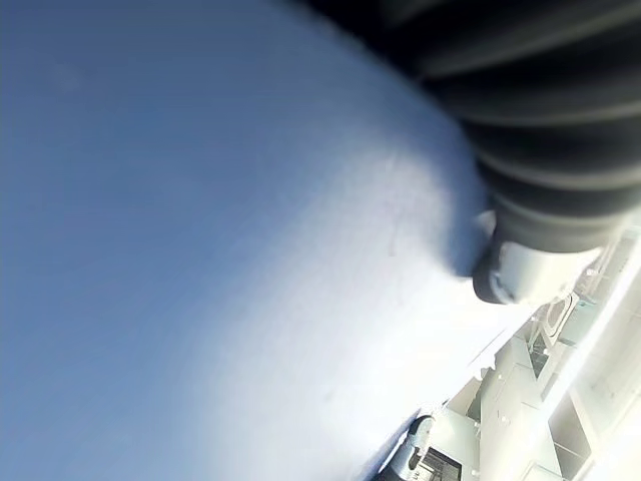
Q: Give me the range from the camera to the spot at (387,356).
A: About 0.091m
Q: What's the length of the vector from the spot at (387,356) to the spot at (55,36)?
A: About 0.089m
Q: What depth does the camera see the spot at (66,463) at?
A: About 0.046m
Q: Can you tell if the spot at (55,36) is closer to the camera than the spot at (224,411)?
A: Yes
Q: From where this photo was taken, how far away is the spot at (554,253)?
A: About 0.075m
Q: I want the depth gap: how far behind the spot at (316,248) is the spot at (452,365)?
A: About 0.078m
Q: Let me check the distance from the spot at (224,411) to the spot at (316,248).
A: About 0.037m
